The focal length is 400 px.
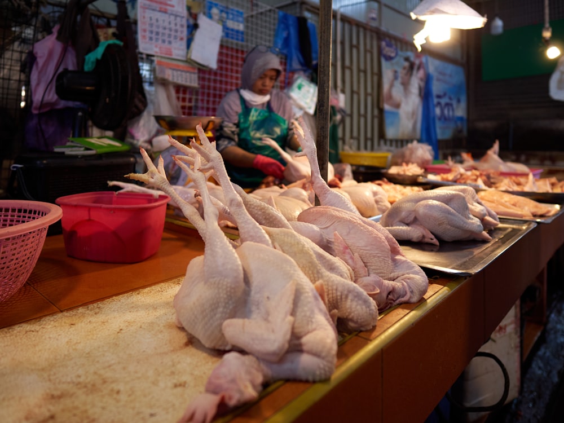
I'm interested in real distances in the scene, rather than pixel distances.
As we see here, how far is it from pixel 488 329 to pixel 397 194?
139 centimetres

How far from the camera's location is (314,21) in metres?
6.41

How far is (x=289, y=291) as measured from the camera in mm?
834

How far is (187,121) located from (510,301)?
2307 mm

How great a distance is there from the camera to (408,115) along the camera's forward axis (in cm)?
802

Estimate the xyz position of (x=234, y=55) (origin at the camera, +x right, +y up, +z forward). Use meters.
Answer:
(-0.63, 2.05, 5.21)

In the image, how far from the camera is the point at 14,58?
362 cm

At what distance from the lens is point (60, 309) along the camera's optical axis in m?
1.13

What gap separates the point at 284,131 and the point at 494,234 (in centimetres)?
268

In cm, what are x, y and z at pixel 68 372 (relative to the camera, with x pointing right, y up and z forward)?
(-44, -33, 82)

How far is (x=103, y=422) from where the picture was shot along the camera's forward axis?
0.67 meters

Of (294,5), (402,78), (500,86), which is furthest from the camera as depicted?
(500,86)

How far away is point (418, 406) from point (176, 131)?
2.44 meters

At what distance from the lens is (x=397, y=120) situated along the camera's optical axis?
7828mm

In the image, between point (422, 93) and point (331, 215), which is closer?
point (331, 215)

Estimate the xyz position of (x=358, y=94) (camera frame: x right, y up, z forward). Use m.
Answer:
(1.41, 2.15, 7.27)

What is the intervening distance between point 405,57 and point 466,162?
156 inches

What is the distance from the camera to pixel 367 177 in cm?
380

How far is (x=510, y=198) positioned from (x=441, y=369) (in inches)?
76.8

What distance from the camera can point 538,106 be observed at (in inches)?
361

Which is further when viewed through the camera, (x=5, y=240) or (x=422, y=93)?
(x=422, y=93)

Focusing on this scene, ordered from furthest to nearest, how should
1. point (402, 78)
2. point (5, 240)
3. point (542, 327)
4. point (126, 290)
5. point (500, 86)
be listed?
1. point (500, 86)
2. point (402, 78)
3. point (542, 327)
4. point (126, 290)
5. point (5, 240)

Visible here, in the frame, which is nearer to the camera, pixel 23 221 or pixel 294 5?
pixel 23 221
